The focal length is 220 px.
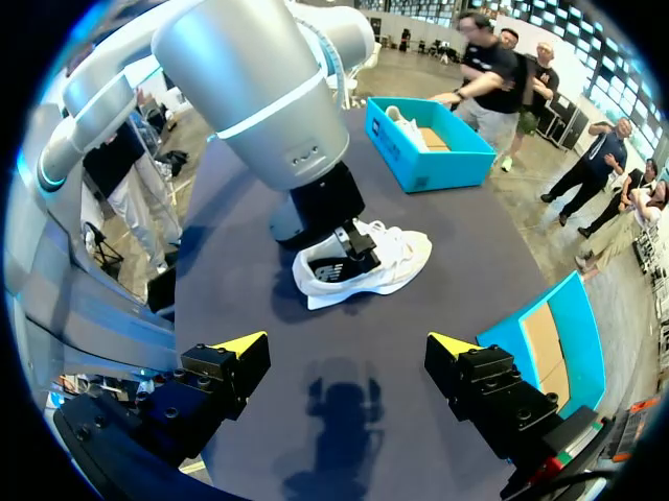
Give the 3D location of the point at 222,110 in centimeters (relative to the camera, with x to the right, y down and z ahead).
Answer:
(-8.0, -9.3, 10.0)

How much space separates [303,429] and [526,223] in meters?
2.323

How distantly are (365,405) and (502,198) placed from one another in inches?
87.36

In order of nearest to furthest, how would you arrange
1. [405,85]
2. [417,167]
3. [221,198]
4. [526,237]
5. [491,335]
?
[491,335] < [417,167] < [221,198] < [526,237] < [405,85]

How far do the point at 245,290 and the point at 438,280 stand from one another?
42.0 centimetres

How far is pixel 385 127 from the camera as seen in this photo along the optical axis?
0.574 m

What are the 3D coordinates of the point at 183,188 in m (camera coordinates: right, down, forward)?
(-1.670, -0.690, 1.685)

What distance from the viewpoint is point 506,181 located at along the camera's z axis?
6.209 ft

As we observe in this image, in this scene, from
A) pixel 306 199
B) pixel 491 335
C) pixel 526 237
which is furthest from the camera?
pixel 526 237

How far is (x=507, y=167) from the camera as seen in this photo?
1.955 m

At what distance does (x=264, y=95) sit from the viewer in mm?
101

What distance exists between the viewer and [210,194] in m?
0.563

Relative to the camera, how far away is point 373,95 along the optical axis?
2.728 metres

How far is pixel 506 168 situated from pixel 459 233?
7.697 feet

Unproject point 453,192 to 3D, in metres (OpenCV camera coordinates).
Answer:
(0.315, -0.193, 0.593)

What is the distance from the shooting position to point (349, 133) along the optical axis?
28.55 inches

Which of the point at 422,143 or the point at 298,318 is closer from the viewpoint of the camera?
the point at 298,318

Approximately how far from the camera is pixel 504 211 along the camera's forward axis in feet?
1.889

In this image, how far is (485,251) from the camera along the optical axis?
1.631 ft

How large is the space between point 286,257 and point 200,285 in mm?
225

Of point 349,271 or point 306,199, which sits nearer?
point 306,199

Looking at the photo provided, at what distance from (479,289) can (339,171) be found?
1.406ft

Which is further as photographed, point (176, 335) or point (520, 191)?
point (520, 191)
